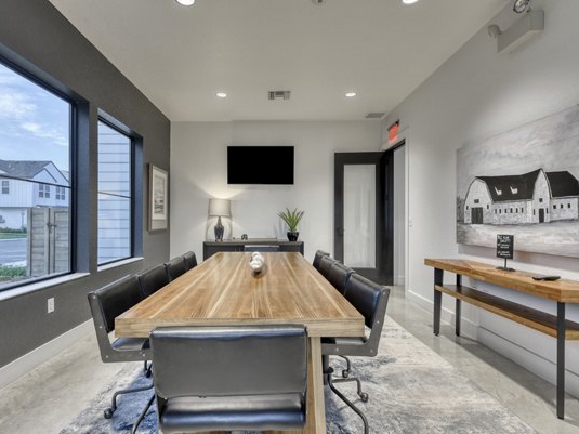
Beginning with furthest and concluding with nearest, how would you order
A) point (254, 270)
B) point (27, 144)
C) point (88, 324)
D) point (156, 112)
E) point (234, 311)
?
point (156, 112), point (88, 324), point (27, 144), point (254, 270), point (234, 311)

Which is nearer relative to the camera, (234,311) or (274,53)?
(234,311)

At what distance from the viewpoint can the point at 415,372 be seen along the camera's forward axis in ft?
7.61

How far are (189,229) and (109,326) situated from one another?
407cm

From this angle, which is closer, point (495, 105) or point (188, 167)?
point (495, 105)

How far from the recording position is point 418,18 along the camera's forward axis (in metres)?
2.71

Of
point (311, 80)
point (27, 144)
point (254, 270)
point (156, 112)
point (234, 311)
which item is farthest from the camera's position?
point (156, 112)

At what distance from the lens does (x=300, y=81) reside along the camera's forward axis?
3.90m

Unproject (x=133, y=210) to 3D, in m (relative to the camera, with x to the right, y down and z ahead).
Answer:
(-2.23, -0.09, 4.35)

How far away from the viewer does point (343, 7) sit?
99.8 inches

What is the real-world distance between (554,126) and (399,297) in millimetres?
3055

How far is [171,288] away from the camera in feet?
5.36

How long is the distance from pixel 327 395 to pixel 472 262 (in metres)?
1.83

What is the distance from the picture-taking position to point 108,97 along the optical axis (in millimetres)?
3352

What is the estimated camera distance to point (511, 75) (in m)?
2.57

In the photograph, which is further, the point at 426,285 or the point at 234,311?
the point at 426,285

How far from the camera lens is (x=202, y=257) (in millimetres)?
5195

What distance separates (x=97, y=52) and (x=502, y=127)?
3898 mm

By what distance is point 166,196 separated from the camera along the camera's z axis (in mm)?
5207

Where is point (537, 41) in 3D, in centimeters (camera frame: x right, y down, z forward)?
(182, -129, 233)

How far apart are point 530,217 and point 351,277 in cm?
151

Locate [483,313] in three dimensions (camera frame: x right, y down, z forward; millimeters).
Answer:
(1771, 883, 2888)

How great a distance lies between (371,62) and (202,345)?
3.48 m
